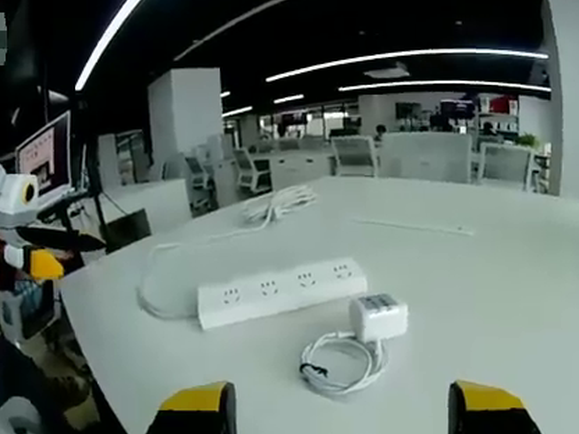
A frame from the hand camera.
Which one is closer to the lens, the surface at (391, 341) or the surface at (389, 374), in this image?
the surface at (389, 374)
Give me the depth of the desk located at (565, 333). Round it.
18 cm
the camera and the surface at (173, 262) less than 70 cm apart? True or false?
true
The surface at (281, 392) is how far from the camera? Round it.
21 cm
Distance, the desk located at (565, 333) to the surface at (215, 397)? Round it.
33 cm
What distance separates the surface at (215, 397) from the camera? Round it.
9 cm
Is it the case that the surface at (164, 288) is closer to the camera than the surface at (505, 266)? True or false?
false
